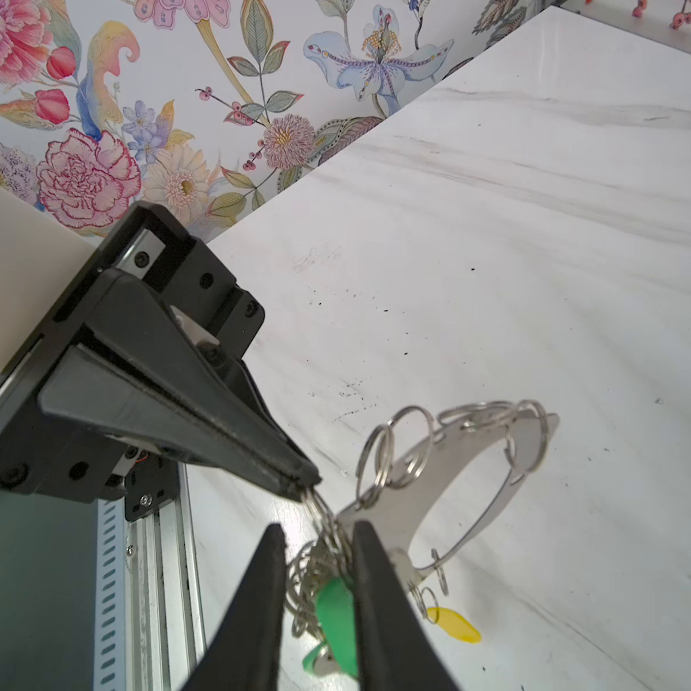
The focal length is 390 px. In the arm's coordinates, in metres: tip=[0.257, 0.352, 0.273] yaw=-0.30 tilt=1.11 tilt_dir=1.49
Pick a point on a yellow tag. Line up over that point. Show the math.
Yellow tag: pixel (450, 620)
Where the gripper would land: (444, 587)
Error right in the picture ~ 0.000 m
Error up in the picture ~ -0.019 m
Picture right, in the arm's axes = (cos(yaw), sin(yaw)) = (cos(-0.30), sin(-0.30)) = (0.955, -0.296)
Picture up, in the arm's axes = (-sin(yaw), cos(yaw)) = (0.296, 0.955)
Move = error right * picture right + error up * picture up = 0.000 * (0.955, -0.296) + (-0.019) * (0.296, 0.955) = (-0.006, -0.018) m
New position = tip + move = (0.257, 0.352) + (-0.006, -0.018) = (0.251, 0.334) m
Distance to move = sqrt((-0.006)**2 + (-0.018)**2) = 0.019 m
Lined up to begin with (within 0.02 m)? 0.019 < 0.02, so yes
